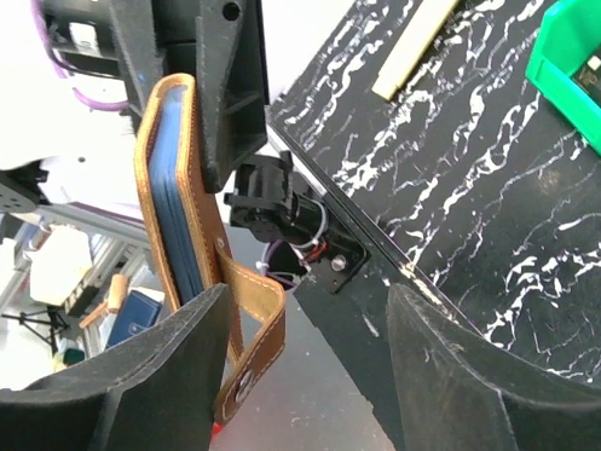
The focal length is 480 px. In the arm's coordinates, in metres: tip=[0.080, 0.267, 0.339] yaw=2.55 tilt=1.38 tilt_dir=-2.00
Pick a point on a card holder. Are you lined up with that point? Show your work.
Card holder: pixel (186, 233)
Spot straight below the gripper: (586, 396)
Gap right in the picture ≈ -0.015 m
Gap up in the picture ≈ 0.014 m
Picture right, in the arm's axes = (cos(yaw), sin(yaw)) = (cos(2.55), sin(2.55)) = (-0.830, 0.558)
Picture up, in the arm's axes = (-sin(yaw), cos(yaw)) = (-0.558, -0.830)
Move = gap right × picture right + gap up × picture up = -0.015 × (-0.830, 0.558) + 0.014 × (-0.558, -0.830) = (0.005, -0.020) m
New position = tip + move = (0.080, 0.267) + (0.005, -0.020) = (0.085, 0.247) m
Distance to move = √(0.005² + (-0.020)²) = 0.021 m
Lined up (within 0.02 m)? 0.021 ≥ 0.02, so no
